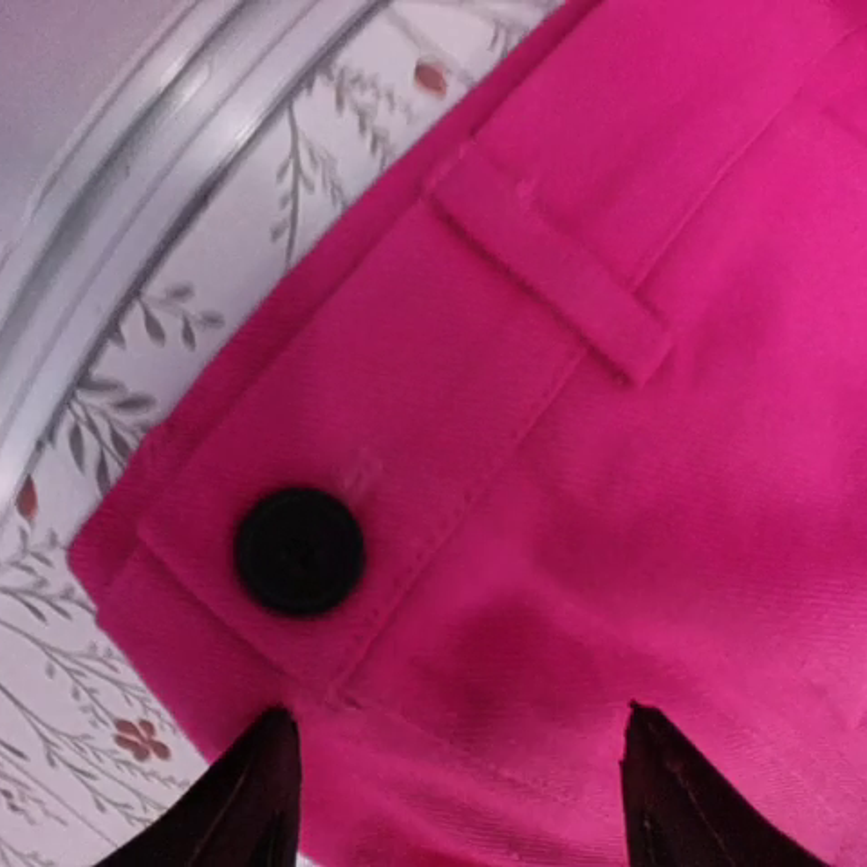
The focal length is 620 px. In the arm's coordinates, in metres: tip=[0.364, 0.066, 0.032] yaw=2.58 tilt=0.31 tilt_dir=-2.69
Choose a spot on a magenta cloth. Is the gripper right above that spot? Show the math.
Magenta cloth: pixel (658, 371)
Where the gripper would land: (452, 703)
Offset right in the image ≈ 0.039 m
Offset up in the image ≈ 0.059 m
Image right, in the arm's axes = (cos(yaw), sin(yaw)) = (cos(2.58), sin(2.58)) = (-0.846, 0.533)
Image up, in the arm's axes = (-sin(yaw), cos(yaw)) = (-0.533, -0.846)
Move = offset right * image right + offset up * image up = 0.039 * (-0.846, 0.533) + 0.059 * (-0.533, -0.846) = (-0.064, -0.029) m
New position = tip + move = (0.364, 0.066) + (-0.064, -0.029) = (0.300, 0.037) m
Length of the move = sqrt((-0.064)^2 + (-0.029)^2) = 0.070 m
Lined up (within 0.02 m)? 0.070 >= 0.02, so no
